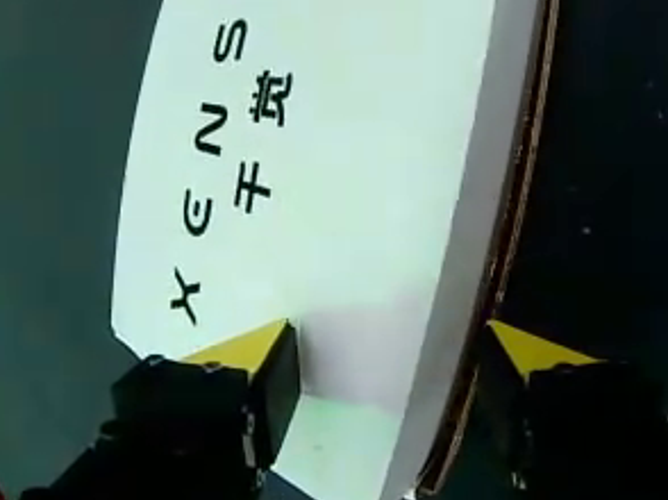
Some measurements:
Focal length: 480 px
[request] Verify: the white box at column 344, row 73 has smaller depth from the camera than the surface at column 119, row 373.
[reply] Yes.
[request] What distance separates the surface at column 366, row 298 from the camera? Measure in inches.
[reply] 4.1
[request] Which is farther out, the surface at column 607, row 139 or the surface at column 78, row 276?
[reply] surface at column 78, row 276
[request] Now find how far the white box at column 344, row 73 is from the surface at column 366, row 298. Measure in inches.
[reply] 2.0
